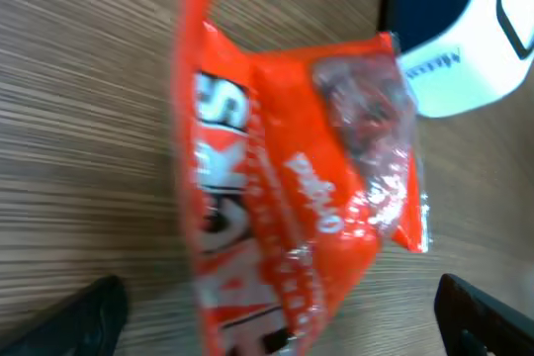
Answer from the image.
how far do my fingers have to go to hit the scanner at (x=469, y=59), each way
Answer in a sentence.
Answer:
Along the gripper's own axes, the scanner at (x=469, y=59) is offset from the fingertips by 9.9 cm right, 5.5 cm up and 10.6 cm forward.
how far do my fingers have to go to hit the bag at (x=291, y=188), each way
Answer in a sentence.
Answer:
Along the gripper's own axes, the bag at (x=291, y=188) is offset from the fingertips by 0.4 cm right, 2.9 cm up and 1.1 cm forward.
